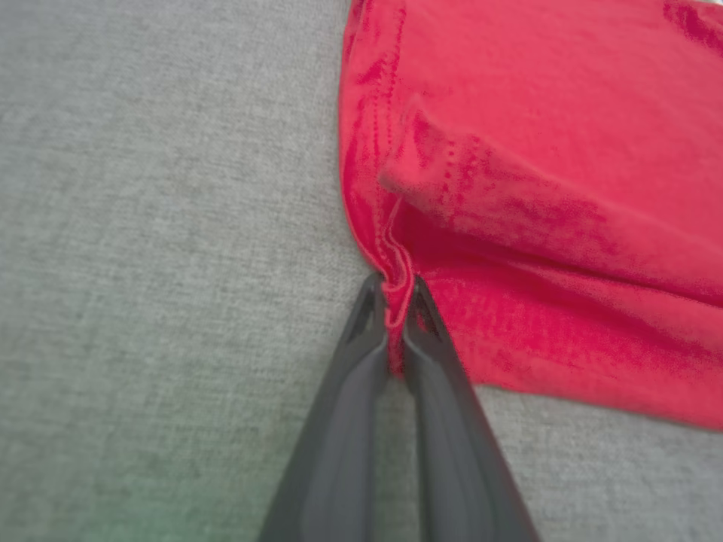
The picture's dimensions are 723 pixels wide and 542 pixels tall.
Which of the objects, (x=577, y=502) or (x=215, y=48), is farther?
(x=215, y=48)

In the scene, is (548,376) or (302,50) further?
(302,50)

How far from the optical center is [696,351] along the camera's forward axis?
0.319 feet

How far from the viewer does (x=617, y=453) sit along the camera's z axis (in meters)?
0.09

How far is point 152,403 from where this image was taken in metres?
0.09

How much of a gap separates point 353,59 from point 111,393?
4.89 inches

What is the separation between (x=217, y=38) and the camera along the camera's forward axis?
136 mm

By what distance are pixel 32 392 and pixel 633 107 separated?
0.22 m

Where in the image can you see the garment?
(601, 189)

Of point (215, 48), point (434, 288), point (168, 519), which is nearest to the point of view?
point (168, 519)

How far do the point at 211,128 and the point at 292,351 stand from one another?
0.244 ft

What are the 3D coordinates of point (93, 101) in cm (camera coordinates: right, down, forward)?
(-8.2, -5.2, 11.8)

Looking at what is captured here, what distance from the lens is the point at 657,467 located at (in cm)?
9.2

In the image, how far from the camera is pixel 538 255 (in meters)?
0.10

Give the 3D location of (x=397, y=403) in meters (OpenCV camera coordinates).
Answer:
(0.009, 0.031, 0.088)

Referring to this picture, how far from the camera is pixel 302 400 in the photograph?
0.09 m

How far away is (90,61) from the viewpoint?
0.12 metres

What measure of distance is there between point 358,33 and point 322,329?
114 mm
